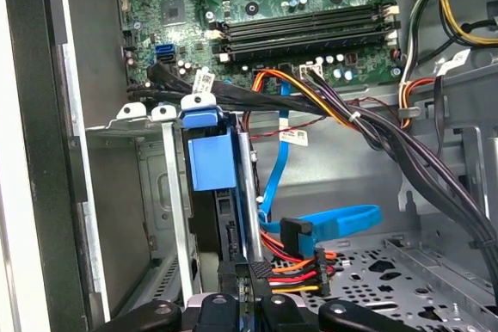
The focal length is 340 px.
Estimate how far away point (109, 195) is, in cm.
24.0
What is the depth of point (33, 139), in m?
0.159
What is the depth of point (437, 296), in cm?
21.6
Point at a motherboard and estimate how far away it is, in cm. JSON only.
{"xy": [233, 7], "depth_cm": 30.9}
